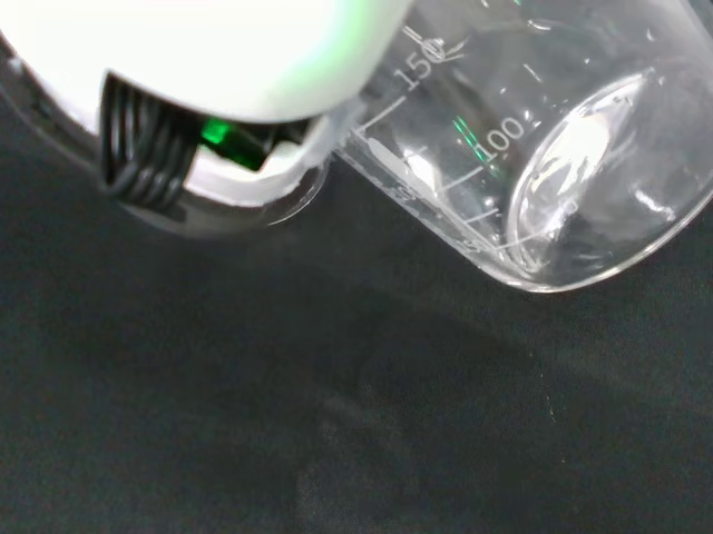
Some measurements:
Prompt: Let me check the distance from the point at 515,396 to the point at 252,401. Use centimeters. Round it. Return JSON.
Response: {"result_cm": 9}

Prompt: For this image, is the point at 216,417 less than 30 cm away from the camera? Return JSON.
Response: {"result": true}

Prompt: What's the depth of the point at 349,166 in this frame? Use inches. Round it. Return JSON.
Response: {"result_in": 10}

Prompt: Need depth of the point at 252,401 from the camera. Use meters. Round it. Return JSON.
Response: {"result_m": 0.24}

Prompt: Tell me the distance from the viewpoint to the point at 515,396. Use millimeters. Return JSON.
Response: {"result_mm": 234}

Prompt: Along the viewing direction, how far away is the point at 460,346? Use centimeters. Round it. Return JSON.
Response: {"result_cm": 24}

